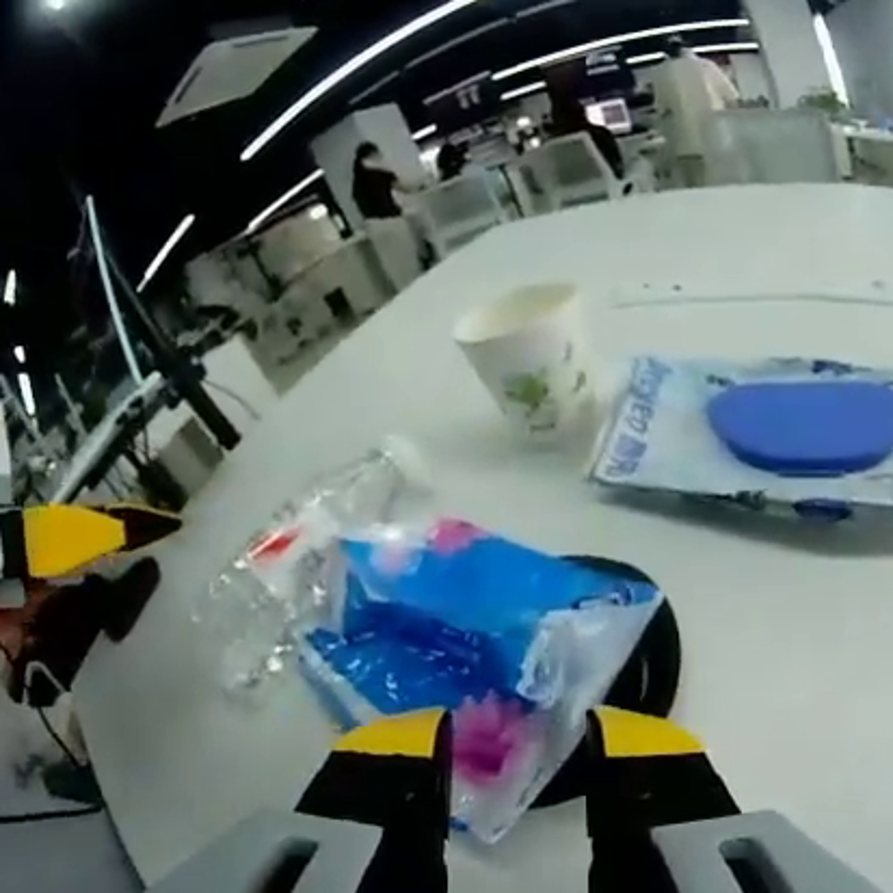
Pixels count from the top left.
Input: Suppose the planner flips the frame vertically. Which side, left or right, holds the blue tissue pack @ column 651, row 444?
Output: right
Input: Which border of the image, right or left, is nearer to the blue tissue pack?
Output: right
